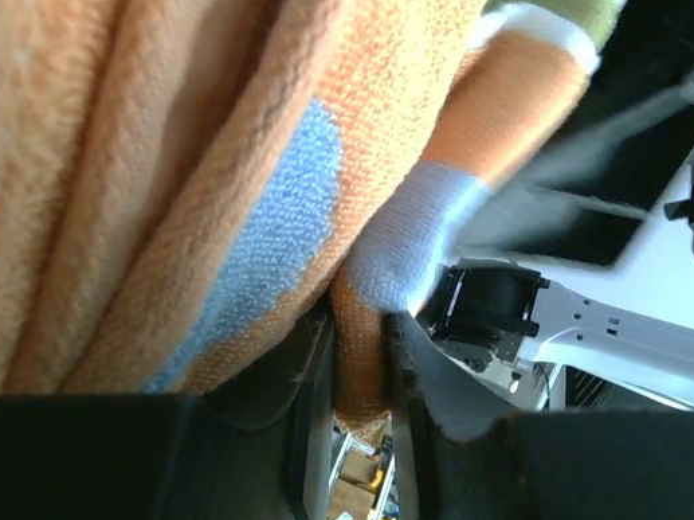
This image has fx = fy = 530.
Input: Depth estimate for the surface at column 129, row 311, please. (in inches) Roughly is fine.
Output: 3 inches.
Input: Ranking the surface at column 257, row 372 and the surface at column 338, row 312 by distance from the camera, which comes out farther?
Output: The surface at column 338, row 312.
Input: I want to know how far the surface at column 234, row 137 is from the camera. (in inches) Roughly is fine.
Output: 3 inches.
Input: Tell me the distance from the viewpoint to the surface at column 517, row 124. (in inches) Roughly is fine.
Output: 5 inches.
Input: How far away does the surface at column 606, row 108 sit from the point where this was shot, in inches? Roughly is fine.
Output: 5 inches.
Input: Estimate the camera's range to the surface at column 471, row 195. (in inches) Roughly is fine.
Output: 5 inches.
